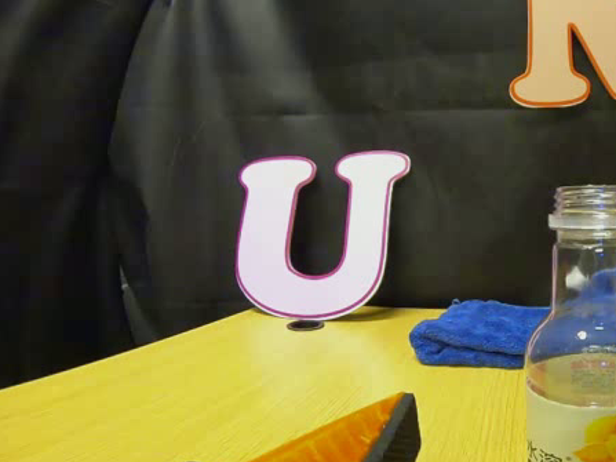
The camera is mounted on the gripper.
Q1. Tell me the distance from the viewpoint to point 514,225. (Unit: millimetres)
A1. Point 514,225 sits about 562 millimetres away.

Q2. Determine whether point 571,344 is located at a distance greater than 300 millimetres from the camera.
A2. No.

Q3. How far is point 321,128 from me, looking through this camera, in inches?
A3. Depth: 26.3 inches.

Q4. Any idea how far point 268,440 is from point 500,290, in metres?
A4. My estimate is 0.435 metres.

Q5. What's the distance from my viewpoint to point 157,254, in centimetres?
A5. It's roughly 80.9 centimetres from the lens.

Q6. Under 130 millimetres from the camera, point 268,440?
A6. No.

